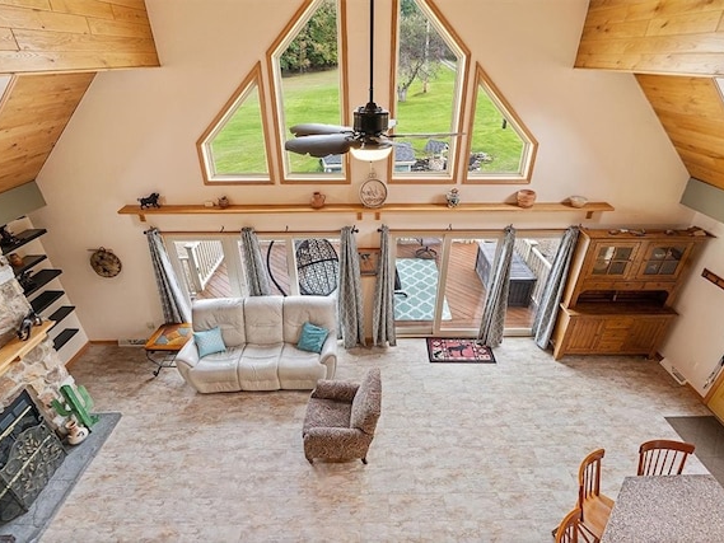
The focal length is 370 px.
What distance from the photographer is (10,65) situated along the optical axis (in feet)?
8.65

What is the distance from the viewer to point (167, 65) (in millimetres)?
4044

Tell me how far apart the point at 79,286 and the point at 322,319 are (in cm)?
356

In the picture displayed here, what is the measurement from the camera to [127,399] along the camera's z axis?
4793 mm

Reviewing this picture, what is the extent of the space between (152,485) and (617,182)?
632 centimetres

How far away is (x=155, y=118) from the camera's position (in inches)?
170

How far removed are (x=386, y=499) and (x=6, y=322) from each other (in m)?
4.11

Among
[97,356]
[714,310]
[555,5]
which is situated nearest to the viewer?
[555,5]

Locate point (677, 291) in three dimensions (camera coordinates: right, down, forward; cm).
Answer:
(426, 27, 489)

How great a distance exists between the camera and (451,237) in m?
5.00

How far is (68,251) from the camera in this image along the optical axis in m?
5.11

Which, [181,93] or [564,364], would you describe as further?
[564,364]

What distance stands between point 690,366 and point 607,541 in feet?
12.3

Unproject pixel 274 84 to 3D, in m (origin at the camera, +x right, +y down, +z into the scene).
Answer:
(-0.98, -2.09, 4.16)

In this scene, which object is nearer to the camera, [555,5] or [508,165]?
[555,5]

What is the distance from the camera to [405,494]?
3.64 metres

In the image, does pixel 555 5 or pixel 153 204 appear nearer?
pixel 555 5

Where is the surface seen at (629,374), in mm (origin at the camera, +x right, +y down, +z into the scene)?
(3663, 1411, 4983)

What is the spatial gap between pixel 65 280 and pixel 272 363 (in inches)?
130

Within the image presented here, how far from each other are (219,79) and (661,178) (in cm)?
540

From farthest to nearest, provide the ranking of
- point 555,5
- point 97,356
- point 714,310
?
point 97,356, point 714,310, point 555,5

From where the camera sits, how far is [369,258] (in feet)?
16.9

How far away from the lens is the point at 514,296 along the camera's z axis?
20.0ft
